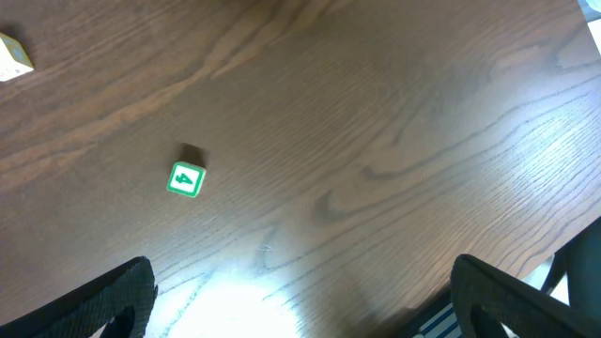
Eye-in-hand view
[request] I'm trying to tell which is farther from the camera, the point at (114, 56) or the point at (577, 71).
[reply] The point at (577, 71) is the more distant one.
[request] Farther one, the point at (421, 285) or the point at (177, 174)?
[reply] I'd go with the point at (421, 285).
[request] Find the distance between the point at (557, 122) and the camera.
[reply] Roughly 0.433 metres from the viewpoint.
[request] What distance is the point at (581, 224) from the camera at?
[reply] 0.450 metres.
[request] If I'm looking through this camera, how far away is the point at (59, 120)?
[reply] Looks like 0.308 metres.
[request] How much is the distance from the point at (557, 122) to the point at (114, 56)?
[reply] It's about 0.579 metres.
